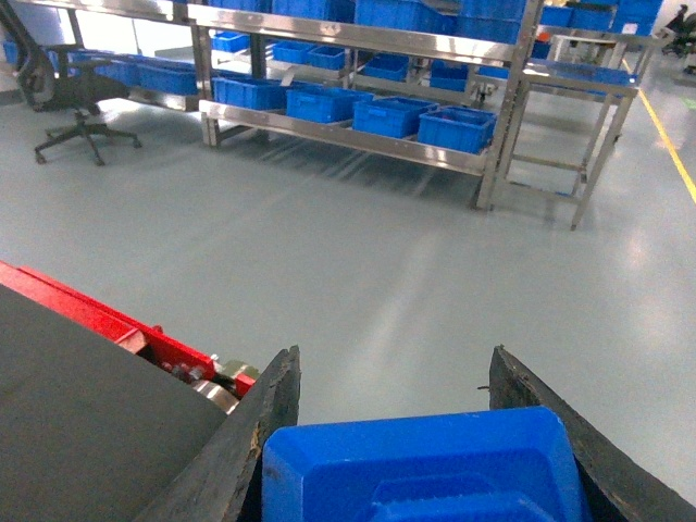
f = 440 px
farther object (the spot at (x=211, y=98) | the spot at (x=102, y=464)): The spot at (x=211, y=98).
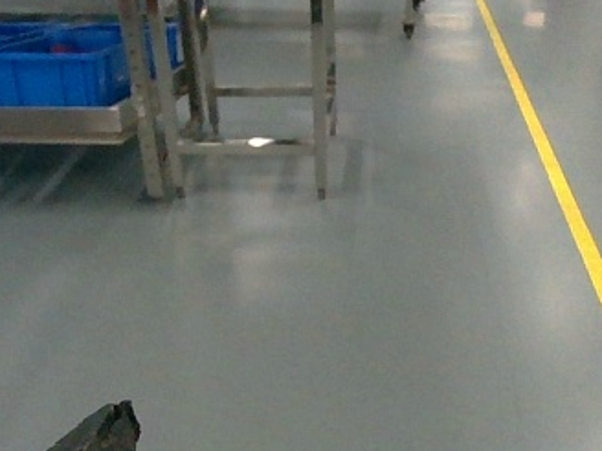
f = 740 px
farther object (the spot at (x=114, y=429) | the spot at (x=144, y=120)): The spot at (x=144, y=120).
